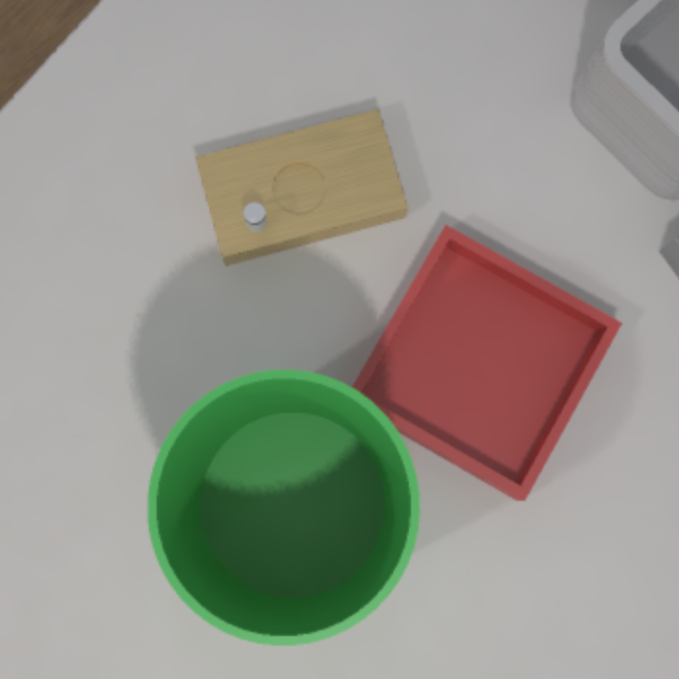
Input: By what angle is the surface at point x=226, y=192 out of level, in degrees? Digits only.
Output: 0
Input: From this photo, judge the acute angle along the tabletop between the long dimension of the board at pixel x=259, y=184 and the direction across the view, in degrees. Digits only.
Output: 15
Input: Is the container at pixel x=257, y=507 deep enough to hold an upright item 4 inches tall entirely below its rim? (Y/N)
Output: Y.
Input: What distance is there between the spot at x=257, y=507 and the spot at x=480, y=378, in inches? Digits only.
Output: 5
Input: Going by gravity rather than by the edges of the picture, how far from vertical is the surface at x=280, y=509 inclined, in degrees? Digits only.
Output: 90
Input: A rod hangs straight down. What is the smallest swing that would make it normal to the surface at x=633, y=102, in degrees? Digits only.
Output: 89
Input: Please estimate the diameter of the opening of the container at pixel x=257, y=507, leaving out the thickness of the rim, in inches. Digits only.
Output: 4
